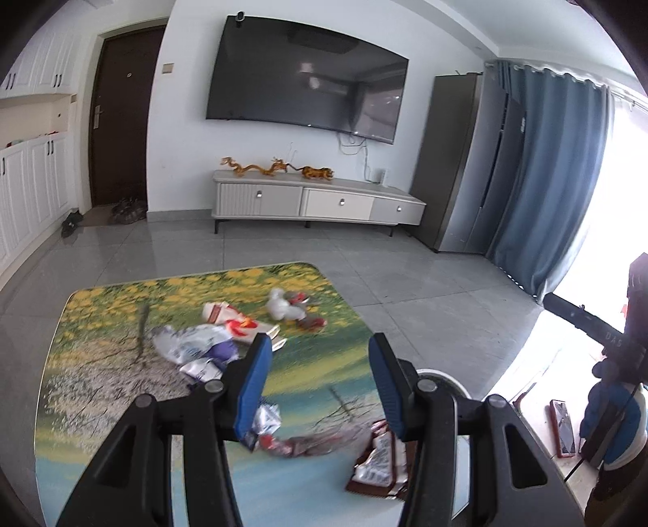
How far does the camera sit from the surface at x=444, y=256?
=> 2.105 m
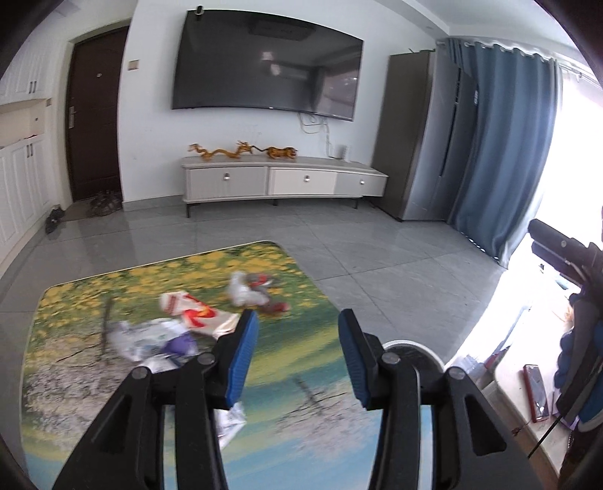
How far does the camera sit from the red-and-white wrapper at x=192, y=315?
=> 0.306 m
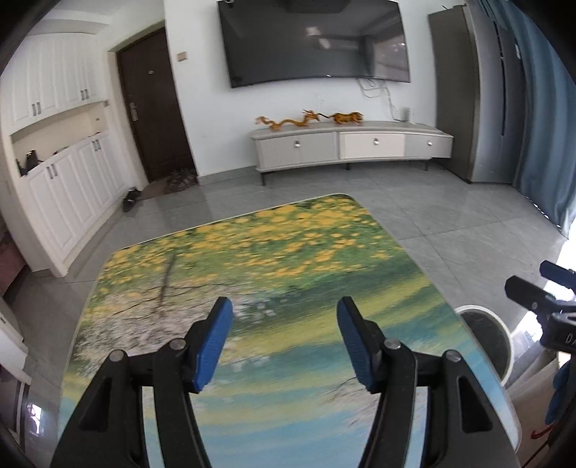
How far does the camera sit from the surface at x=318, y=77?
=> 1.392 m
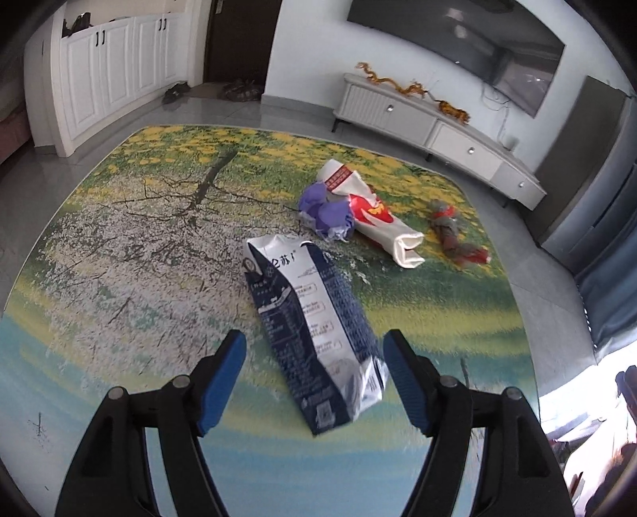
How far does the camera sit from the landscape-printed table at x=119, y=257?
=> 0.163 m
